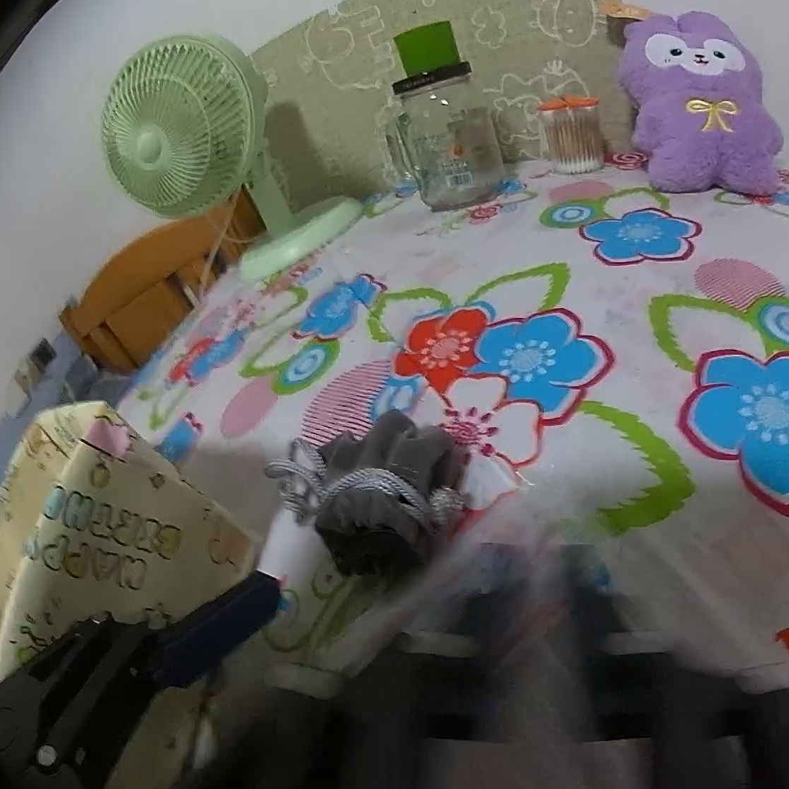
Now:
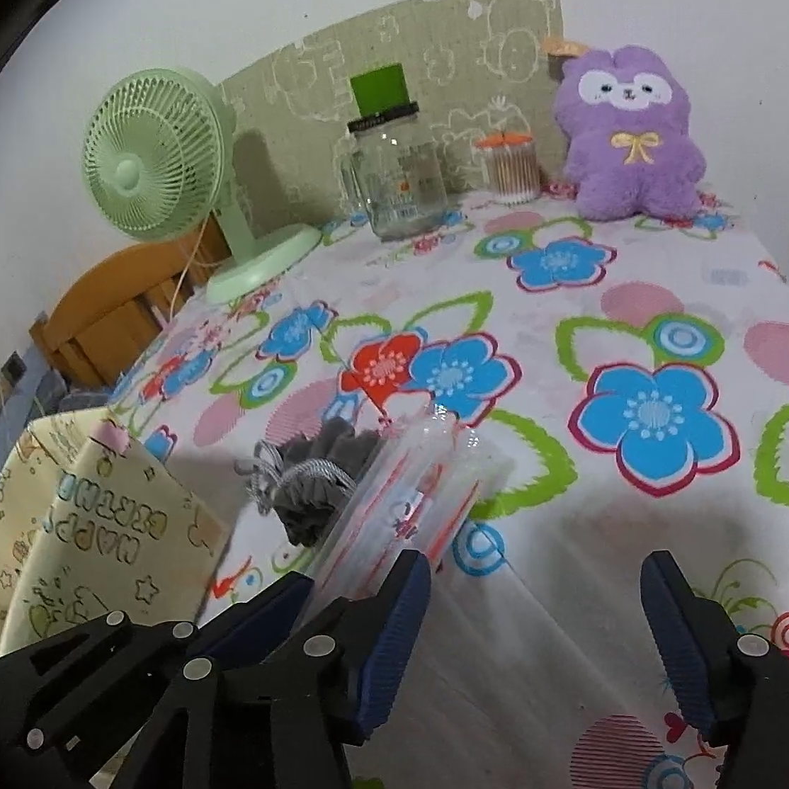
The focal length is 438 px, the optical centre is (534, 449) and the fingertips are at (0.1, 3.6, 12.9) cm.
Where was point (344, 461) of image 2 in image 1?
[408, 469]
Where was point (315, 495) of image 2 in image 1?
[371, 516]
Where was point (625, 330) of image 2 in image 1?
[726, 312]
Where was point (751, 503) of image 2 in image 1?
out of view
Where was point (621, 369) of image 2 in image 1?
[730, 357]
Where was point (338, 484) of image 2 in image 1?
[401, 501]
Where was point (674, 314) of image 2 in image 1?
[776, 296]
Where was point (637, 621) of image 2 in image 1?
[772, 672]
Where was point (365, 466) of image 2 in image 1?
[433, 476]
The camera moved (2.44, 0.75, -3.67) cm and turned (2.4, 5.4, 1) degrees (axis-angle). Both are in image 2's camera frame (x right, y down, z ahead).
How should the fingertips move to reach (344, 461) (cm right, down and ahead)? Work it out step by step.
Match in image 1: (408, 469)
Lens distortion: small
With the camera's turn undone = (408, 469) rotated by (-2.4, -5.4, -1) degrees = (362, 491)
Shift in y = 491 - 461 = 30 px
Pixels from centre = 491 - 449 = 42 px
Depth = (focal length · move down - pixels from centre · move ahead) / shift = (438 · 0.75 - 42 · (-3.67)) / 30 = (328.5 - (-154.14)) / 30 = 482.64 / 30 = 16.1 cm
Right of the camera ≈ -7.5 cm
Down from the camera ≈ 0.5 cm
From the fingertips = (right, down, depth) - fingertips = (-7.5, 0.5, 16.1) - (0.1, 3.6, 12.9) = (-7.6, -3.1, 3.2) cm
Would closing now pinch that exact spot? no
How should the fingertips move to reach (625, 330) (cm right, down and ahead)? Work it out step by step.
Match in image 1: (726, 312)
Lens distortion: too large to triangulate
Depth by eye ≈ 24.8 cm
Right of the camera ≈ 5.4 cm
Down from the camera ≈ -7.0 cm
From the fingertips = (right, down, depth) - fingertips = (5.4, -7.0, 24.8) - (0.1, 3.6, 12.9) = (5.3, -10.6, 11.9) cm
Would closing now pinch that exact spot? no
